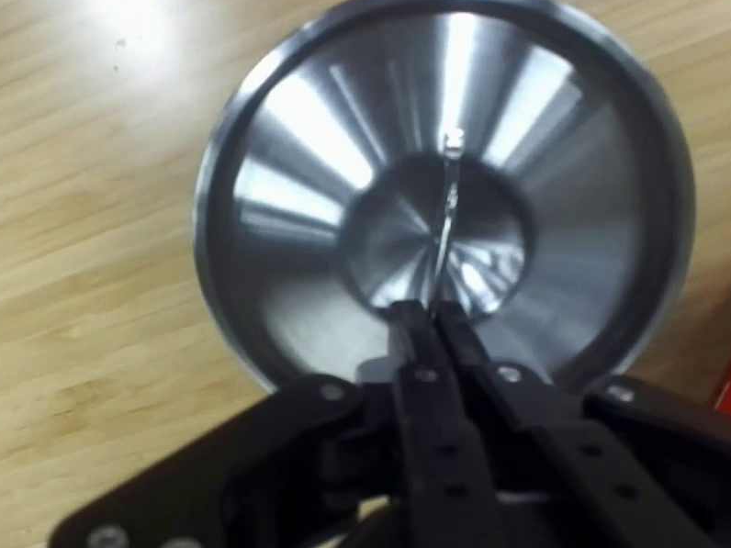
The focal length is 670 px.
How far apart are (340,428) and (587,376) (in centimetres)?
10.0

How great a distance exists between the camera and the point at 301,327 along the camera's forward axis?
19.0 cm

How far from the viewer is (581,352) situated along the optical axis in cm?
19.2

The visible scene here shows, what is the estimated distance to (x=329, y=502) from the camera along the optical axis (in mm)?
124

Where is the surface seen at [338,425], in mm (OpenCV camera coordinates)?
(-5, 26, 114)

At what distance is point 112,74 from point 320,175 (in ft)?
0.249

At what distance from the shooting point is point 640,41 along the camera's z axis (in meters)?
0.198

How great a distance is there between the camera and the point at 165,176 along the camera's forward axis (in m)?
0.210

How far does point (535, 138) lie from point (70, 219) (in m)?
0.147

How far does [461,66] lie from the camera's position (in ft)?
0.567

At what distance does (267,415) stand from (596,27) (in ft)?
0.408

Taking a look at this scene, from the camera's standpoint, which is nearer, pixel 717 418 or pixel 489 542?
pixel 489 542

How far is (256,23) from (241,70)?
14mm

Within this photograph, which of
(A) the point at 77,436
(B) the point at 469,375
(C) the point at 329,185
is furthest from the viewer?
(A) the point at 77,436

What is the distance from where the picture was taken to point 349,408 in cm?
11.7

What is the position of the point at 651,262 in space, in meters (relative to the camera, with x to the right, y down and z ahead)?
(0.076, -0.003, 0.187)

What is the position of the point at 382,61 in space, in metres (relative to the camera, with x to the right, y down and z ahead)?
(0.004, -0.054, 0.172)

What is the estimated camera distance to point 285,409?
11.4cm

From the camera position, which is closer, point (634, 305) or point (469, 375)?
point (469, 375)

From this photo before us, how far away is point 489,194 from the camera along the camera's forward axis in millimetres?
183

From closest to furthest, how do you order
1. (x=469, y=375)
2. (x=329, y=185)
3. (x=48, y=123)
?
1. (x=469, y=375)
2. (x=329, y=185)
3. (x=48, y=123)

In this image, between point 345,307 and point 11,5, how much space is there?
0.443 ft

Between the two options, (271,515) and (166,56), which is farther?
(166,56)
